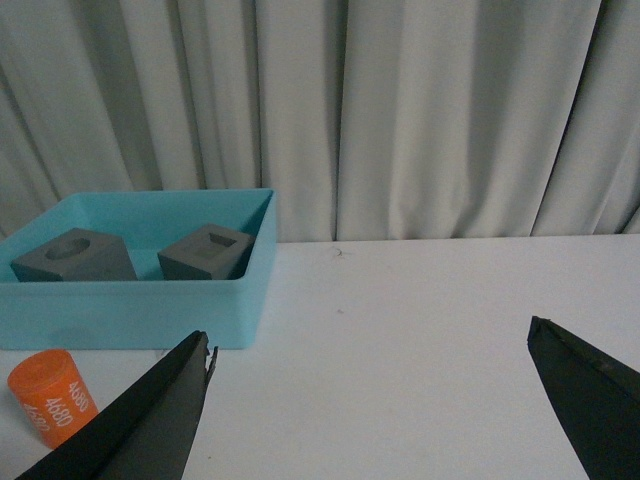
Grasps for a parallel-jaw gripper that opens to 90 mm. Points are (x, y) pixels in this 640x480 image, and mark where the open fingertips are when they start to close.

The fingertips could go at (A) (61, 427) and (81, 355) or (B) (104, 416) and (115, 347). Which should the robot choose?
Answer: A

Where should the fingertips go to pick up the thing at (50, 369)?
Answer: [[6, 418], [94, 369]]

